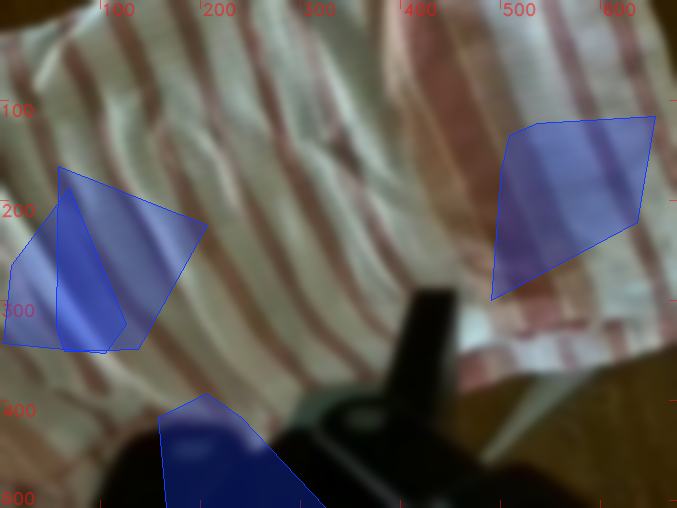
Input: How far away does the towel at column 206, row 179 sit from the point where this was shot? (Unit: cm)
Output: 50.5 cm
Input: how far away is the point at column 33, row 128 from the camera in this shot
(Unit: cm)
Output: 52.2 cm
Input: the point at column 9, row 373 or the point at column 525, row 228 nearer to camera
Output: the point at column 525, row 228
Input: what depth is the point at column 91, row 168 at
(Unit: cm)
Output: 51.7 cm
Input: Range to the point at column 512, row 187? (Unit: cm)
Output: 48.5 cm
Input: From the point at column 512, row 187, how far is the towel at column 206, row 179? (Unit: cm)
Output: 15.2 cm
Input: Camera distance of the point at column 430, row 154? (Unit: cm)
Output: 47.4 cm
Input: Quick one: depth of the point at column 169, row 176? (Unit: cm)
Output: 50.8 cm
